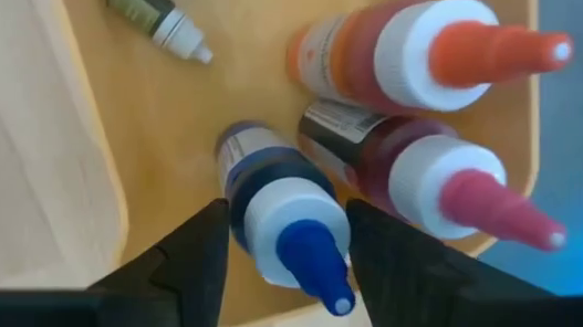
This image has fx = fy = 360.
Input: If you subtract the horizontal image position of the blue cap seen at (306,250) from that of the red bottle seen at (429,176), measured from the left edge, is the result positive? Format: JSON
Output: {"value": "yes"}
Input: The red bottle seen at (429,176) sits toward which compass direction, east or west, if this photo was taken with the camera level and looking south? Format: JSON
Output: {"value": "west"}
